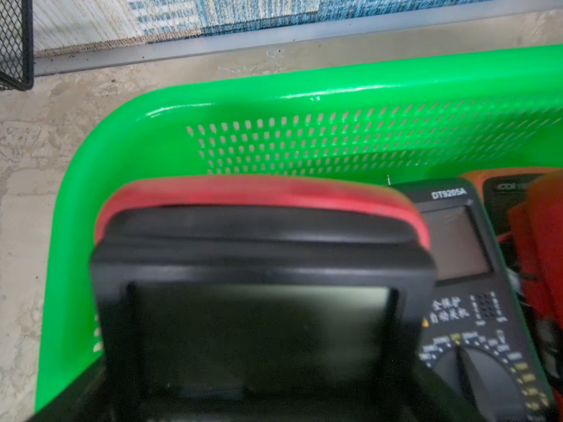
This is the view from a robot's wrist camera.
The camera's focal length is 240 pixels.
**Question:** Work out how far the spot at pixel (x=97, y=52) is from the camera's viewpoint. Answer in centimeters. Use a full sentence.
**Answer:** The estimated depth of the spot at pixel (x=97, y=52) from the camera is 24 centimeters.

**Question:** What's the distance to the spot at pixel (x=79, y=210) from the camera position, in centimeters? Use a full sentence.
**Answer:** In camera coordinates, the spot at pixel (x=79, y=210) has a depth of 11 centimeters.

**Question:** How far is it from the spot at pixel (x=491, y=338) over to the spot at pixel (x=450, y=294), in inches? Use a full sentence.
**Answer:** The distance separating the spot at pixel (x=491, y=338) and the spot at pixel (x=450, y=294) is roughly 1 inch.

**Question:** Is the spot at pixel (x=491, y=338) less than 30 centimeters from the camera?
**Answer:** yep

